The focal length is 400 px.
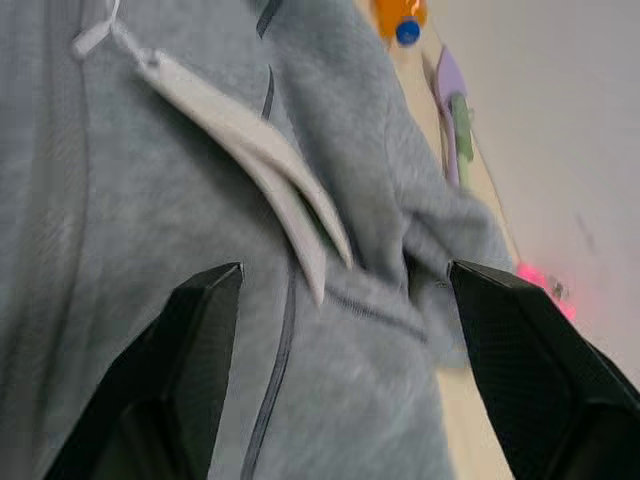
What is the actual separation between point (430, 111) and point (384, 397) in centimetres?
44.8

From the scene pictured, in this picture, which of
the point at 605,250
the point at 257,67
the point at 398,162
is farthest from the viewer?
the point at 605,250

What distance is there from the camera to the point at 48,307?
0.096 m

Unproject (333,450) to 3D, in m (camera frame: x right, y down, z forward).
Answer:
(0.007, 0.082, 0.153)

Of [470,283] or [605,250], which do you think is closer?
[470,283]

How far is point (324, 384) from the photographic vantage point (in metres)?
0.158

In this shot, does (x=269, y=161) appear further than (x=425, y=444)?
No

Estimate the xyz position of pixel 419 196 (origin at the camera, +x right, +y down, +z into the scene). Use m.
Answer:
(0.067, -0.028, 0.256)

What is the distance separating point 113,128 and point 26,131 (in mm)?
24

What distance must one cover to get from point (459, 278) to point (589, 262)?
59.9 cm

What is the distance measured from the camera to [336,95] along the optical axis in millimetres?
244

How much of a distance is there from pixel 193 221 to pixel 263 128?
48 millimetres

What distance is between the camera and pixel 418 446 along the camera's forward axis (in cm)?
19.3

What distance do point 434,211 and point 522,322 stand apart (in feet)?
0.638

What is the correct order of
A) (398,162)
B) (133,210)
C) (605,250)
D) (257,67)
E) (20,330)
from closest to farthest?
1. (20,330)
2. (133,210)
3. (257,67)
4. (398,162)
5. (605,250)

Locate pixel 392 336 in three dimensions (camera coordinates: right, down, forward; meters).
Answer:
(0.041, 0.051, 0.212)

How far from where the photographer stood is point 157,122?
132mm

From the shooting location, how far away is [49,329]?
96mm

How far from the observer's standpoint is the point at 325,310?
0.173m

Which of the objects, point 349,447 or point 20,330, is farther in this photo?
point 349,447

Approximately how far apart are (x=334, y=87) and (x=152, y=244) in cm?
17.0

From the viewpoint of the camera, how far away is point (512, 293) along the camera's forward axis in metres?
0.075

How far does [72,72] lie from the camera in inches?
4.71
